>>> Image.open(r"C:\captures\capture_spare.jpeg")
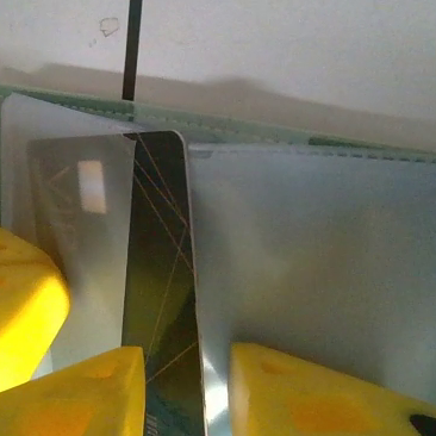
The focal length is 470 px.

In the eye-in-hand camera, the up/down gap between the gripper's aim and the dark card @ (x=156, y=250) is 2.0 centimeters up.
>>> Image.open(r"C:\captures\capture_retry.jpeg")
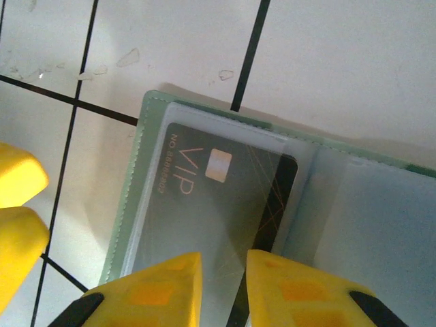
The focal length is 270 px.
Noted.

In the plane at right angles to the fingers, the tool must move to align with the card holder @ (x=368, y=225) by 4.1 centimeters to the right and 2.3 centimeters up.
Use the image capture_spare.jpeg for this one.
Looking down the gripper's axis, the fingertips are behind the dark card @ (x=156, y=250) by 1.2 centimeters.
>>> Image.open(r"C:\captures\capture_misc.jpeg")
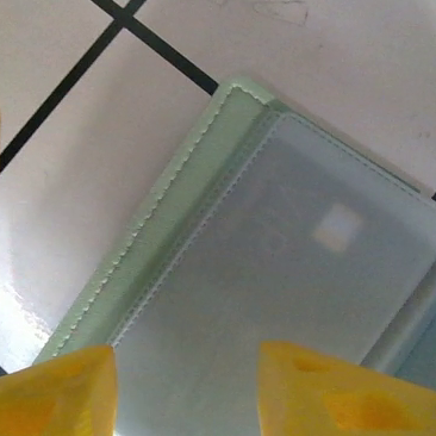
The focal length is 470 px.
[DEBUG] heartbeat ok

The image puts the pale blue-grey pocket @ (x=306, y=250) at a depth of 11.7 centimeters.
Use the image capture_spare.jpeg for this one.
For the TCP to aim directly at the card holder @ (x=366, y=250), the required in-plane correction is 2.8 centimeters to the right and 3.2 centimeters up.
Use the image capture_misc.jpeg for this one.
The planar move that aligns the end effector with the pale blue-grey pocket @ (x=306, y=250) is 3.1 centimeters to the right and 0.8 centimeters up.
